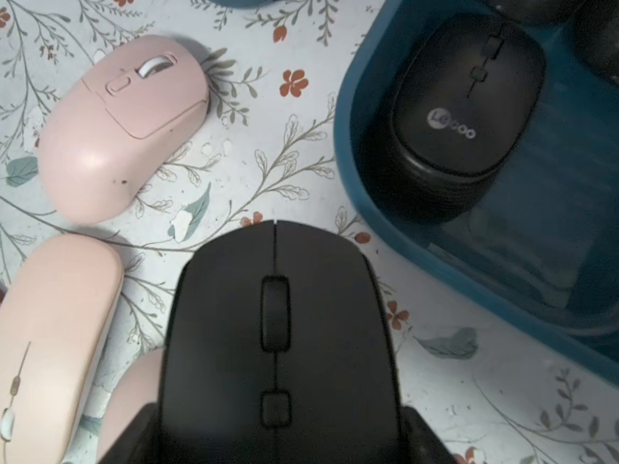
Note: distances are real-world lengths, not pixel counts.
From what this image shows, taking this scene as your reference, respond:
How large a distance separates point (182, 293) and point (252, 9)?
186 mm

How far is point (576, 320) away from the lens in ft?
0.583

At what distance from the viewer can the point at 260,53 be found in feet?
0.687

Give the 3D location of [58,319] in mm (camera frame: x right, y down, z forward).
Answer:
(-124, 40, 168)

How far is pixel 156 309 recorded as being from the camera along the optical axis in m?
0.189

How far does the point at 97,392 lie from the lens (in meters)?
0.184

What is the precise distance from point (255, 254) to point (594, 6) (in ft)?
0.663

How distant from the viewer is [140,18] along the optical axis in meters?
0.218

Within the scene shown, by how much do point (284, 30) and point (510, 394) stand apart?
8.41 inches

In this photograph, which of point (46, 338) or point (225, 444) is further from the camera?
point (46, 338)

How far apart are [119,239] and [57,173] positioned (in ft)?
0.146

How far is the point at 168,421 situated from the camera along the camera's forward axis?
76 millimetres

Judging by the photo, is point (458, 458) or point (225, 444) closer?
point (225, 444)

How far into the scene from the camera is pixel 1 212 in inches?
7.99

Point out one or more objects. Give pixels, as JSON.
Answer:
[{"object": "black mouse", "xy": [272, 310]}]

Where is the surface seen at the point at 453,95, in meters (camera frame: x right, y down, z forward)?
(0.065, -0.058, 0.168)

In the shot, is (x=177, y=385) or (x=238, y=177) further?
(x=238, y=177)

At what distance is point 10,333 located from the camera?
0.166 metres
